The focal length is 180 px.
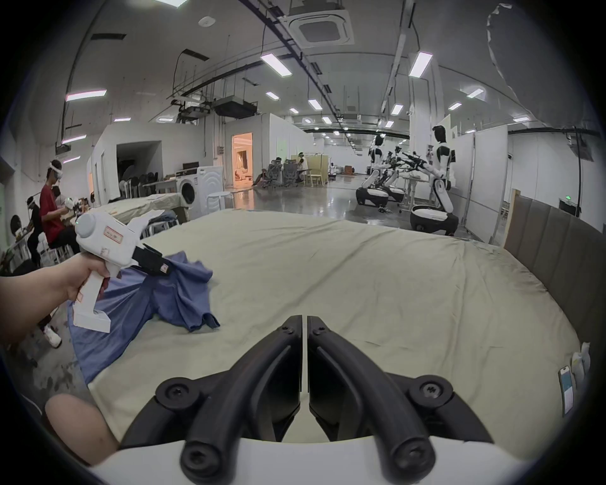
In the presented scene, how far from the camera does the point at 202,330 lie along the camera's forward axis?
0.298m

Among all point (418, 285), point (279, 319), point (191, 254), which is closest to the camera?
point (279, 319)

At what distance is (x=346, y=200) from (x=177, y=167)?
6.481 m

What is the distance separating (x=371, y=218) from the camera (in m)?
3.021

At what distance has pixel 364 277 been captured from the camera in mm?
492

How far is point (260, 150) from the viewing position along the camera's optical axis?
22.239 feet

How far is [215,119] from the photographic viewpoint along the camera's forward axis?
5967mm

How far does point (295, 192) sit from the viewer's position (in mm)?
5652

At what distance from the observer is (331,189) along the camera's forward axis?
20.102 feet

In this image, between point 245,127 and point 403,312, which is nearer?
point 403,312

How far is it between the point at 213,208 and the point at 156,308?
91.99 inches

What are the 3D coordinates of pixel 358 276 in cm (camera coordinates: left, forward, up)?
(-16.0, 49.8, -9.6)

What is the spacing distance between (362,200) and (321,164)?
4.297m

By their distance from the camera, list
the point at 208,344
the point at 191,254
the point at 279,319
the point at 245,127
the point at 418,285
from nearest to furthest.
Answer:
1. the point at 208,344
2. the point at 279,319
3. the point at 418,285
4. the point at 191,254
5. the point at 245,127

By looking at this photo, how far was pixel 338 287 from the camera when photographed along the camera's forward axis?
0.453 m

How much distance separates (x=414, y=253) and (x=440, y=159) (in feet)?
6.820

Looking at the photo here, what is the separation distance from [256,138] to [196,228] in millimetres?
7260

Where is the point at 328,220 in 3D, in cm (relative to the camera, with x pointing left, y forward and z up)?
(-14.4, 100.1, 12.3)

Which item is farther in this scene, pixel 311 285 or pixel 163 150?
pixel 163 150

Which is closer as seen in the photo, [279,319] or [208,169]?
[279,319]

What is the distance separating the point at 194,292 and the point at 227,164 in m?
8.505

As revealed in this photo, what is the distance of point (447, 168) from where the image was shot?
5.536 ft

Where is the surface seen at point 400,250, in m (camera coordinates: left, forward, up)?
(-0.399, 0.663, -0.030)
